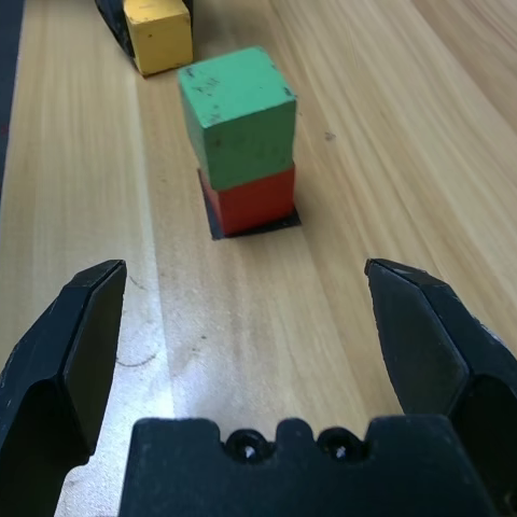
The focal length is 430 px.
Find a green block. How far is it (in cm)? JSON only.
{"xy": [237, 99], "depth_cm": 17.0}
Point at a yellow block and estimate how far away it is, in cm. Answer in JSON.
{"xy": [158, 24], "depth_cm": 28.0}
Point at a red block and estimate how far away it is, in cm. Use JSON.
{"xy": [245, 207], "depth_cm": 21.4}
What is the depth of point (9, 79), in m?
1.69
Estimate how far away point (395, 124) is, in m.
0.26
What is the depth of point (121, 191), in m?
0.25
